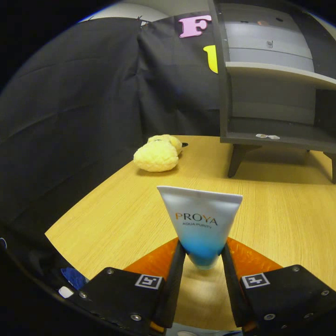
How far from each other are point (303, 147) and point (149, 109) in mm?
834

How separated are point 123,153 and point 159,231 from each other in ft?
2.400

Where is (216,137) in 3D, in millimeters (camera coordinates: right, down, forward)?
(223, -165, 679)

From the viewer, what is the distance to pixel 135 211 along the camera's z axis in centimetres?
31.4

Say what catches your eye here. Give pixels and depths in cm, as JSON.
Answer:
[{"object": "cosmetic tube", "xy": [201, 224], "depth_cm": 9.1}, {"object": "table", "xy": [299, 219], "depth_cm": 19.2}, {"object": "shelf", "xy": [289, 75], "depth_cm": 20.0}, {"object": "grey cabinet", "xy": [276, 93], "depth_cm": 38.1}, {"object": "yellow plush toy", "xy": [158, 153], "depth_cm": 42.3}]

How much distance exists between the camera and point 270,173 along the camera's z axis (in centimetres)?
35.1

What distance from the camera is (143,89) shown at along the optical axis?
82.2cm

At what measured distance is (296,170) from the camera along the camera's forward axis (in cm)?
33.7

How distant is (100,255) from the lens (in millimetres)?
216

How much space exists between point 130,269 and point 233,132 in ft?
1.211

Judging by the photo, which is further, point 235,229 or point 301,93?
point 301,93

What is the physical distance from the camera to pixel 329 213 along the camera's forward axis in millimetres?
165

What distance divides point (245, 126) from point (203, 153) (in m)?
0.201

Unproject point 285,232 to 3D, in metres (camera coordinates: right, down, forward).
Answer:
(0.194, 0.130, 0.182)

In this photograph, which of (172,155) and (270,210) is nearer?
(270,210)

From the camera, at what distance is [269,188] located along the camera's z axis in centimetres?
30.2

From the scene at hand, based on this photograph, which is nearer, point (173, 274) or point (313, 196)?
point (173, 274)

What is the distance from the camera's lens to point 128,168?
53.6 centimetres
